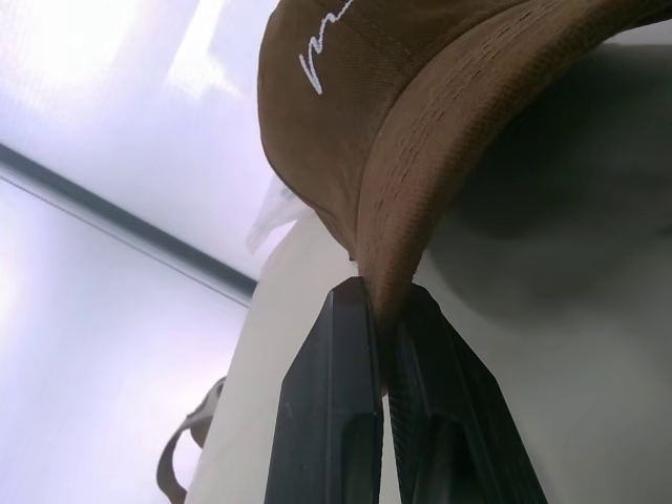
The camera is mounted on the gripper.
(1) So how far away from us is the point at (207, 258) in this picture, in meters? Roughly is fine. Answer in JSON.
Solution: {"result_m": 0.99}
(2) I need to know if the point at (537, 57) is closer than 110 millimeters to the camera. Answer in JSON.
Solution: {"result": true}
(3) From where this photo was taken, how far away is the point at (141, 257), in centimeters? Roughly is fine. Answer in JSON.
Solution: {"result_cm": 92}
